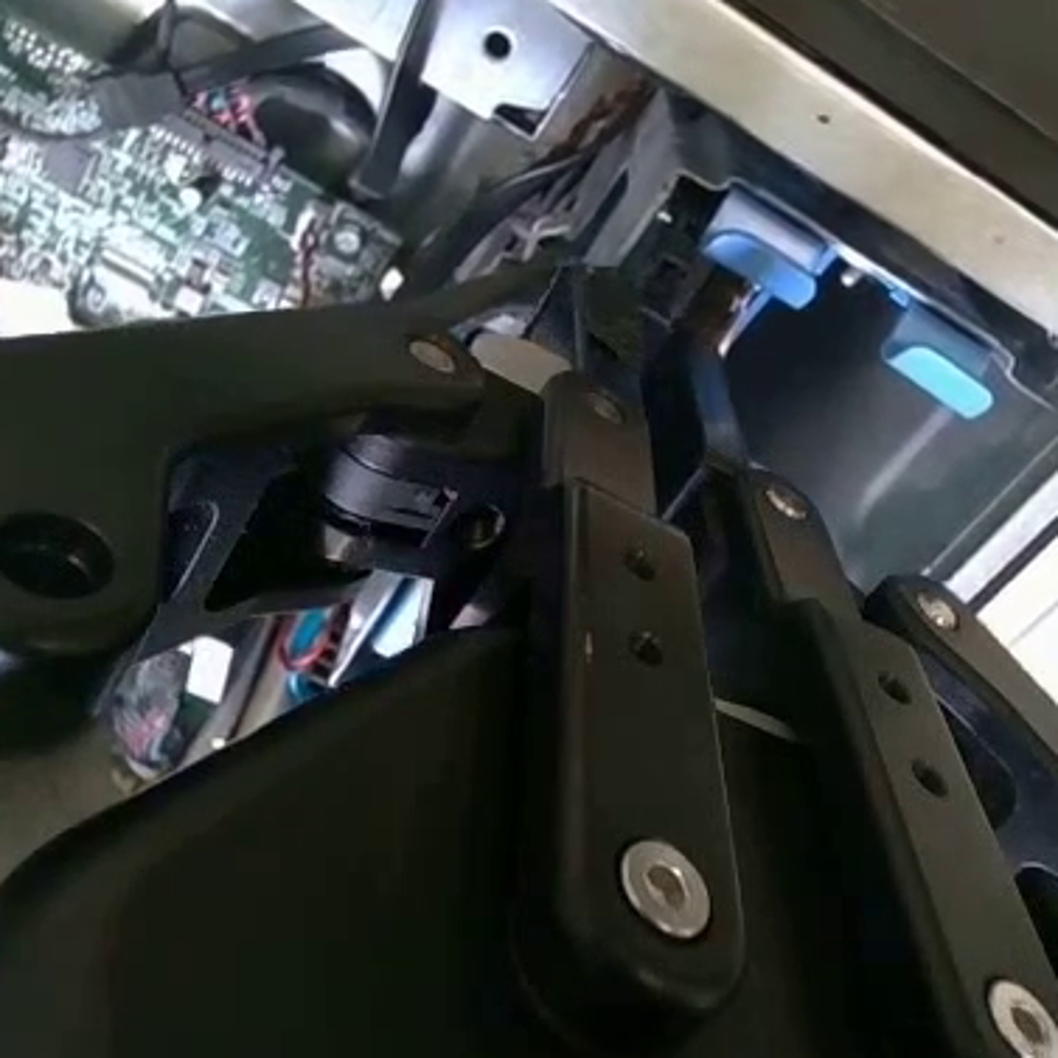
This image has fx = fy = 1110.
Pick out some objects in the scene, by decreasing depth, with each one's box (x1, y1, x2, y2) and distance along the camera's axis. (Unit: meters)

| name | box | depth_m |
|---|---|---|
| black cable | [177, 22, 359, 95] | 0.263 |
| black cable | [399, 146, 601, 297] | 0.217 |
| blue plastic latch | [884, 306, 993, 421] | 0.154 |
| blue plastic latch | [702, 191, 833, 309] | 0.148 |

